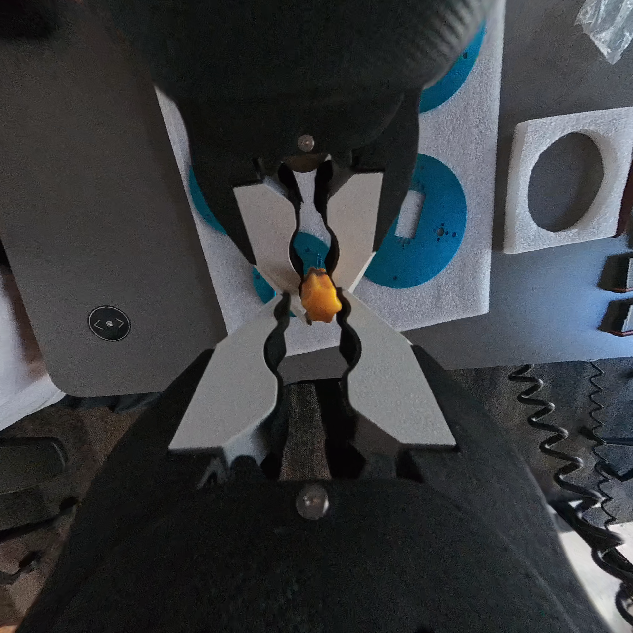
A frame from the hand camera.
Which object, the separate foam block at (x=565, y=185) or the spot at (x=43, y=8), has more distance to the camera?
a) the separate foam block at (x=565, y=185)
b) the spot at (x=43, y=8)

a

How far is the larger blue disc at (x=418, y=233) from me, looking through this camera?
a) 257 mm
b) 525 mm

a

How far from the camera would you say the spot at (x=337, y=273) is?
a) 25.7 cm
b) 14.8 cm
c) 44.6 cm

b

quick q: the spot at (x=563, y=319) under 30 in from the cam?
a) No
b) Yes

b

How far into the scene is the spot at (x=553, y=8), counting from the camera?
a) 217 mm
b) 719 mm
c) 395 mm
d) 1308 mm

a

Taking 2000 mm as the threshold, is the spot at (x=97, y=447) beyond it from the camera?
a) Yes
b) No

b

